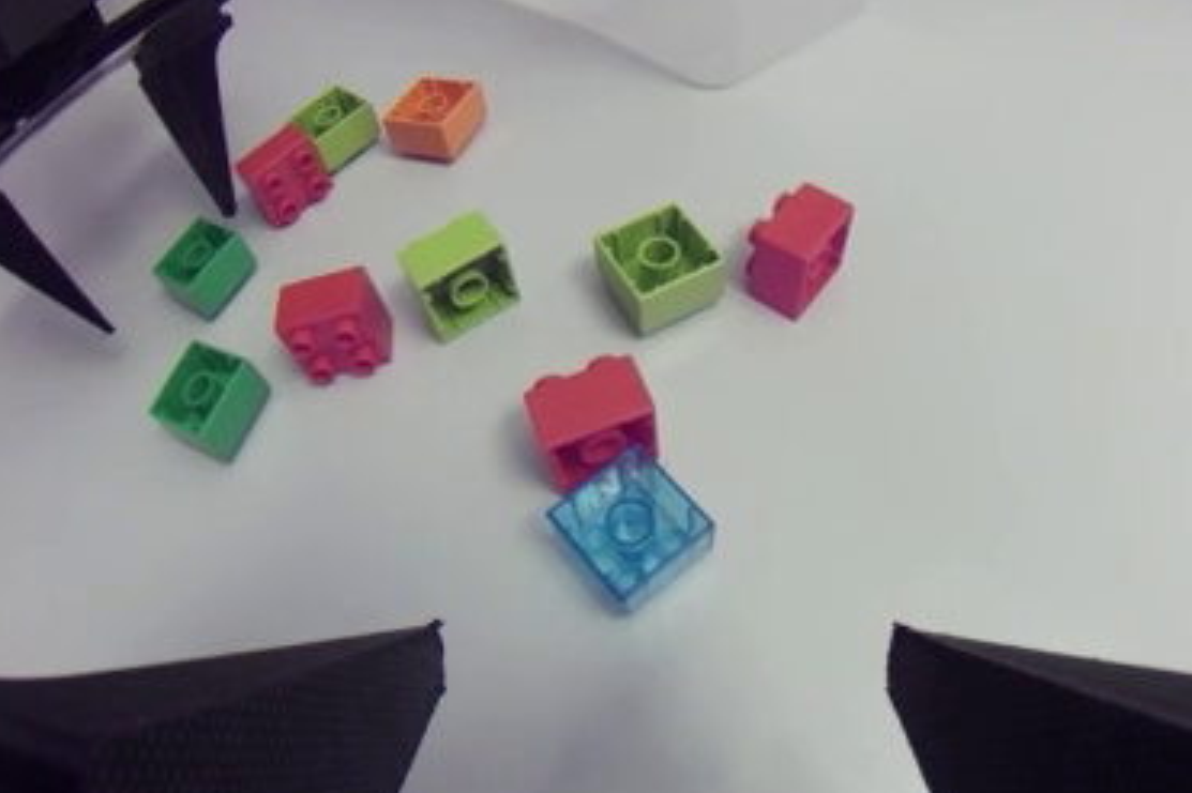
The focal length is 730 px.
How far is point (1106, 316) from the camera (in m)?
0.240
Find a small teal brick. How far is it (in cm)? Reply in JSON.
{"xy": [207, 264], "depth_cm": 24.1}
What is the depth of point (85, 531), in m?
0.209
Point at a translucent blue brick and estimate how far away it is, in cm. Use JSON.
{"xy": [634, 528], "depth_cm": 18.7}
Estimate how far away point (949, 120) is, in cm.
28.9
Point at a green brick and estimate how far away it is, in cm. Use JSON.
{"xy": [213, 396], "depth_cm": 21.1}
